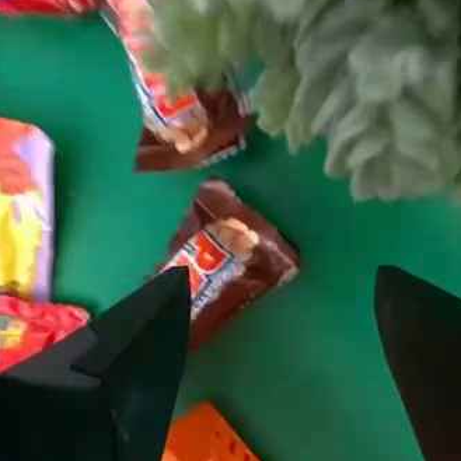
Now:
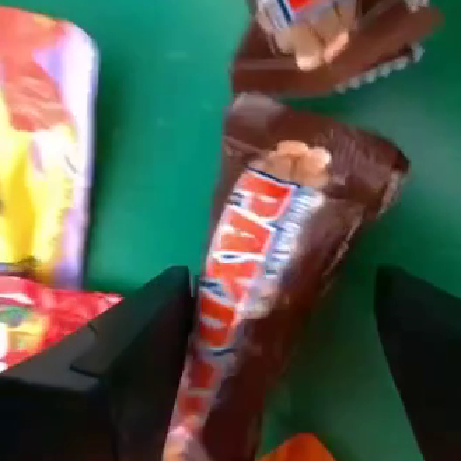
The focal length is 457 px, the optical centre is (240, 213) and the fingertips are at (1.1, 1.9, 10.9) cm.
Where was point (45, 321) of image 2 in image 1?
[24, 326]
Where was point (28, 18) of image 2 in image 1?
[8, 123]
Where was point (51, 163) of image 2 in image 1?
[26, 215]
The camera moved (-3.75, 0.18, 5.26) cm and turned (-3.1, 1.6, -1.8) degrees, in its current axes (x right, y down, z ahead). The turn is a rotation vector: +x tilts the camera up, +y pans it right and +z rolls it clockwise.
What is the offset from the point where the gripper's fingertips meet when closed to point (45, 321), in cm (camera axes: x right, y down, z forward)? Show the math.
In image 1: (24, 326)
Lens distortion: small
Corrected for the turn = (24, 326) rotated by (3.1, -1.6, 1.8) degrees = (8, 294)
Shift in x = 8 − 45 = -37 px
Pixels from centre = 8 − 240 = -232 px
Depth = (focal length × move right − pixels from centre × move ahead) / shift = (457 × (-3.75) − (-232) × 5.26) / (-37) = (-1713.75 − (-1220.32)) / (-37) = -493.43 / (-37) = 13.3 cm
Right of the camera = (x − centre x) × depth / focal length = (45 − 240) × 13.3 / 457 = -5.7 cm
Down from the camera = (y − centre y) × depth / focal length = (321 − 213) × 13.3 / 457 = 3.1 cm
From the fingertips = (right, down, depth) − fingertips = (-5.7, 3.1, 13.3) − (1.1, 1.9, 10.9) = (-6.8, 1.2, 2.4) cm
Between the fingers? no
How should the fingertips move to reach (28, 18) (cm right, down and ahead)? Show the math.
In image 1: (8, 123)
Lens distortion: small
Corrected for the turn = (8, 123) rotated by (3.1, -1.6, 1.8) degrees = (-8, 88)
Shift in y = 88 − 18 = 70 px
Pixels from centre = 88 − 213 = -125 px
Depth = (focal length × move down − pixels from centre × move ahead) / shift = (457 × 0.18 − (-125) × 5.26) / 70 = (82.26 − (-657.5)) / 70 = 739.76 / 70 = 10.6 cm
Right of the camera = (x − centre x) × depth / focal length = (28 − 240) × 10.6 / 457 = -4.9 cm
Down from the camera = (y − centre y) × depth / focal length = (18 − 213) × 10.6 / 457 = -4.5 cm
From the fingertips = (right, down, depth) − fingertips = (-4.9, -4.5, 10.6) − (1.1, 1.9, 10.9) = (-6.0, -6.4, -0.3) cm
Between the fingers? no
